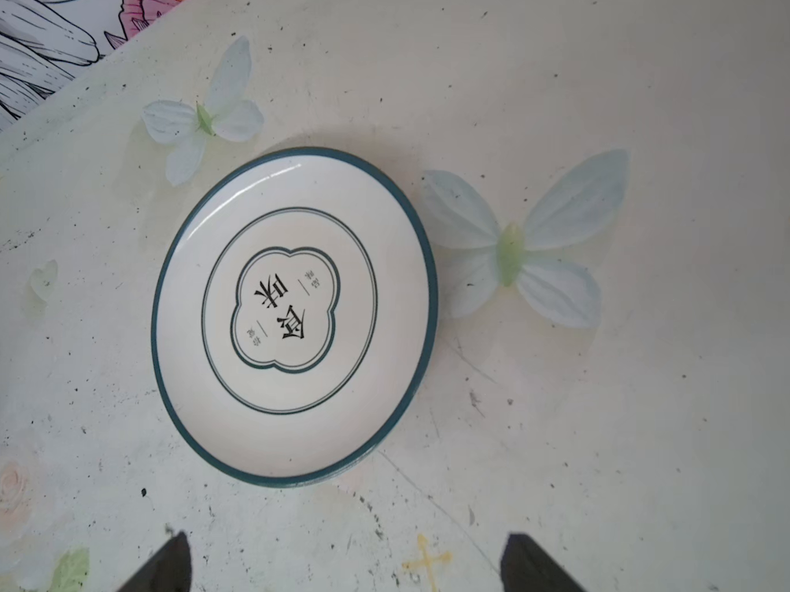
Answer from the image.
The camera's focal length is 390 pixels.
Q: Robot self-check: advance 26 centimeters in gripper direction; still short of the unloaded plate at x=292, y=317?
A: No
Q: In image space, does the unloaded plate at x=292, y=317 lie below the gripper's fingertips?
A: No
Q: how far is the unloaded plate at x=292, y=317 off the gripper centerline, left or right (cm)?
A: Left by 3.0 centimeters
